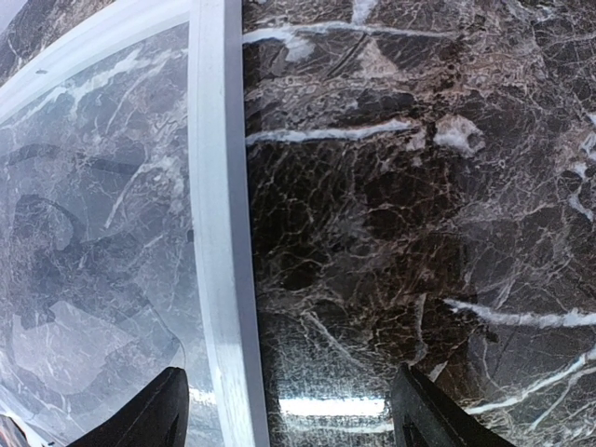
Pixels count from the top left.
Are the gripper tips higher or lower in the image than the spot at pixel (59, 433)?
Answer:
Higher
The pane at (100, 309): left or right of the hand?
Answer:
Left
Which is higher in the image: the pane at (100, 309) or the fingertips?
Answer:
The pane at (100, 309)
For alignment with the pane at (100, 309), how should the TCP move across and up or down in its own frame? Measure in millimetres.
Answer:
Left 106 millimetres, down 22 millimetres
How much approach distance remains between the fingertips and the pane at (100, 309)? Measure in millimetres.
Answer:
55 millimetres
